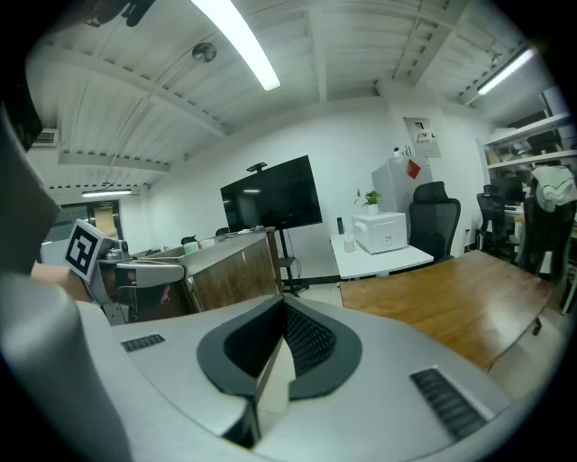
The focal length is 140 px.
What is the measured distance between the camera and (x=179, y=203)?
2.51m

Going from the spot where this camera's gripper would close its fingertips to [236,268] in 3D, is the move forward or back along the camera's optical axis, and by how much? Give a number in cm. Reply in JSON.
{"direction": "forward", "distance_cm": 57.8}

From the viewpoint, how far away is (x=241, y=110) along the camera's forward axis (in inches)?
65.97

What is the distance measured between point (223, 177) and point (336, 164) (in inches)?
71.67

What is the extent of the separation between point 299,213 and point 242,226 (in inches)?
30.56

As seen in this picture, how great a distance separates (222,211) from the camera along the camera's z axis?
88.44 inches

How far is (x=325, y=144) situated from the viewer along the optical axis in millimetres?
1686

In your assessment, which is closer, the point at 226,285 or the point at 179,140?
the point at 226,285

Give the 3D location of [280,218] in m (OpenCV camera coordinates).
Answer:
(-0.042, -0.110, 1.499)

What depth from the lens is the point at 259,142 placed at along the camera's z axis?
1906 millimetres

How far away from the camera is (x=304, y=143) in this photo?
175.5 cm

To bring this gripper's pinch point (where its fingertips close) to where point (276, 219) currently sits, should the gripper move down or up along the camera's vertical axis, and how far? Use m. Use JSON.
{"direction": "up", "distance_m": 0.154}

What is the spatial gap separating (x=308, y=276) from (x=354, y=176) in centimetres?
159.6

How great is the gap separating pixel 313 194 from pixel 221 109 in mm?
1901

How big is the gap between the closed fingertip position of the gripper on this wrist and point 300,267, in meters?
2.02

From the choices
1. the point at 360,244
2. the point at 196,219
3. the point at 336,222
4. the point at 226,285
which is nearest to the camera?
the point at 226,285

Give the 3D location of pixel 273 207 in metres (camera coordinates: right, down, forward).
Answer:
(-0.123, -0.241, 1.503)

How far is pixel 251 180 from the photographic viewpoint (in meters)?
1.54

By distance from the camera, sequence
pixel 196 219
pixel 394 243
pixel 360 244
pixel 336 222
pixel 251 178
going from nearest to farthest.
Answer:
pixel 394 243, pixel 360 244, pixel 251 178, pixel 336 222, pixel 196 219

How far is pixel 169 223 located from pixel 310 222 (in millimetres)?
3320

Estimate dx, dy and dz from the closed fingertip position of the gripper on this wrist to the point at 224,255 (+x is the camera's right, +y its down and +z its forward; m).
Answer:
(-0.276, 0.075, 0.505)

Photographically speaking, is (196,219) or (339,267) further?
(196,219)

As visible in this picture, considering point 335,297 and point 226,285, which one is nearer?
point 226,285

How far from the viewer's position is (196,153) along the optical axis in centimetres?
223.5

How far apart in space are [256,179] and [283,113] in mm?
1271

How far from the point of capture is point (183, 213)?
8.260 feet

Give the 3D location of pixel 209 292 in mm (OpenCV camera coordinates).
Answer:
(-307, 262, 489)
